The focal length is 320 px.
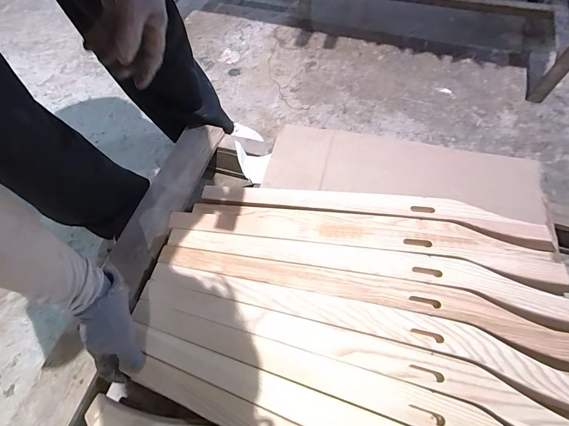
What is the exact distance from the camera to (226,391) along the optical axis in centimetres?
40.0

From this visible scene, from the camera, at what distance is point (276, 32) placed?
1.152 metres

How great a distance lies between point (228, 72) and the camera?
3.397ft

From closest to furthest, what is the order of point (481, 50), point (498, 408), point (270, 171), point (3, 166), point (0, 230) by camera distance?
1. point (0, 230)
2. point (3, 166)
3. point (498, 408)
4. point (270, 171)
5. point (481, 50)

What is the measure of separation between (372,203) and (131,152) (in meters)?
0.661

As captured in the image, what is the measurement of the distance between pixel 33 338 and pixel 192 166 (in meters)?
0.472

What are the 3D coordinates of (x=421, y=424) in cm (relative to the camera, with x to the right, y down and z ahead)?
(15.4, 24.1, 38.2)

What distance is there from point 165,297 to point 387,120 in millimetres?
751

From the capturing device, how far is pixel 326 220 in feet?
1.790

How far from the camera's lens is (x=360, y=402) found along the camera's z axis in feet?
1.285

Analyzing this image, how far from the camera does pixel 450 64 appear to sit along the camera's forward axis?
3.482 ft

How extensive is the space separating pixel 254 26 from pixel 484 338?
1.189 meters

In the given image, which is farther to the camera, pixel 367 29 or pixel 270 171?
pixel 367 29

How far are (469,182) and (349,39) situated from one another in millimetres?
732

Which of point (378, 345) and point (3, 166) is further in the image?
point (378, 345)

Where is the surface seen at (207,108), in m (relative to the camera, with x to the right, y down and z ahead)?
(-0.185, -0.247, 0.743)

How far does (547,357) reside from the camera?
414mm

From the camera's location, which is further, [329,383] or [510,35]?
[510,35]

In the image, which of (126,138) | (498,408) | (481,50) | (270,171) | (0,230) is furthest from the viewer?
(481,50)

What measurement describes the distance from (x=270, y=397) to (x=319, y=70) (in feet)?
3.154

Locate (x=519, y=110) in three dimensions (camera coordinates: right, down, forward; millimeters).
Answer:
(632, -281, 937)

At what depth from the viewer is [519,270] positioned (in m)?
0.473

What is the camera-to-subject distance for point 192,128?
0.744 m
